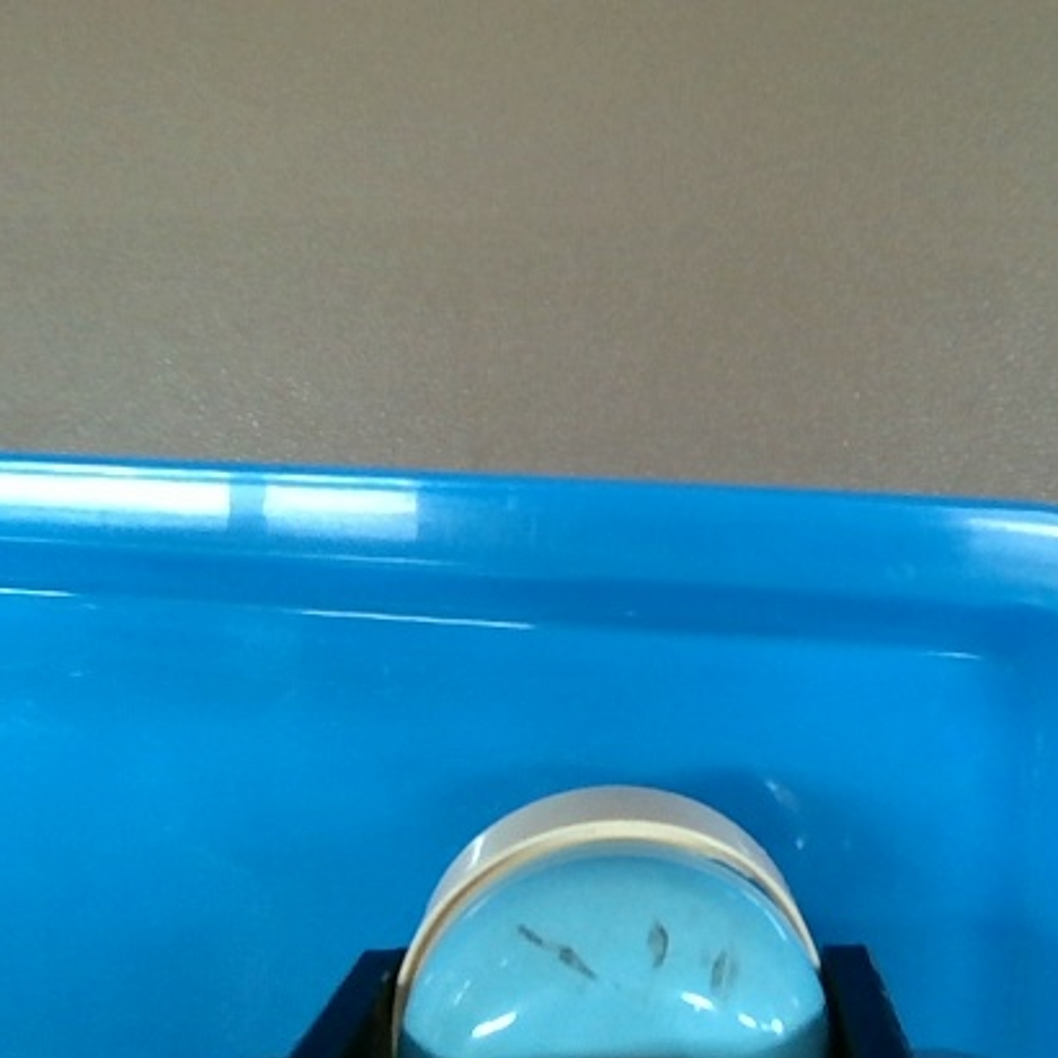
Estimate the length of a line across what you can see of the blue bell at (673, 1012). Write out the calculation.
True size: about 5.7 cm
Edges: (393, 1012), (827, 1012)
Apparent size = 827 - 393 = 434 px
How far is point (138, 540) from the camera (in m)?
0.15
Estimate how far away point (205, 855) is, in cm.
18.4
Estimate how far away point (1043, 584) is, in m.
0.13
